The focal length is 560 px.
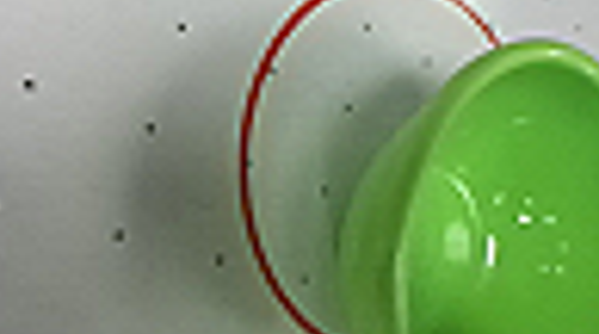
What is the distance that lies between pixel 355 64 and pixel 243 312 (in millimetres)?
78

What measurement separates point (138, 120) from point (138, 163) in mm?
10

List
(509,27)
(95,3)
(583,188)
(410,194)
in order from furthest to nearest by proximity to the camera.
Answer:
(509,27) > (583,188) > (95,3) > (410,194)

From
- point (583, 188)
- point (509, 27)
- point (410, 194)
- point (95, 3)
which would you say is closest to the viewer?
point (410, 194)

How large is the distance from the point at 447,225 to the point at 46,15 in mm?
124

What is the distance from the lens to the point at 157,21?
140 millimetres

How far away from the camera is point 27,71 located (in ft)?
0.42

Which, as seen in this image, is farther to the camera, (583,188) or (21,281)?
(583,188)

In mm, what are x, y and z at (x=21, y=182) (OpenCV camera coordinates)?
(-57, 4, 126)

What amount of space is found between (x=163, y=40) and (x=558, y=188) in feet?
0.40

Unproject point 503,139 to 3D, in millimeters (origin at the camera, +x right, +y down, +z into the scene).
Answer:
(63, -9, 168)

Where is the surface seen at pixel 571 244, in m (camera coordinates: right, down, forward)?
(0.088, 0.025, 0.171)

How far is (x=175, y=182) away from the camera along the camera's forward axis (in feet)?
0.46

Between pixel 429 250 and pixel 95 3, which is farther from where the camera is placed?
pixel 429 250

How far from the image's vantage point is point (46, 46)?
129 millimetres

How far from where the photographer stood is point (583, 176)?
0.542 feet

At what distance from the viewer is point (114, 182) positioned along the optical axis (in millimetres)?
135

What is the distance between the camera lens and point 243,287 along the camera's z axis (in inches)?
5.90

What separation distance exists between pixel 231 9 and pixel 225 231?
2.25 inches

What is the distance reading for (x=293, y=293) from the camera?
0.516 feet

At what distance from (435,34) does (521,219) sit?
6.8 centimetres

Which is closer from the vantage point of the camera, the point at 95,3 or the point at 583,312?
the point at 95,3

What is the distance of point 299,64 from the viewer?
160 mm
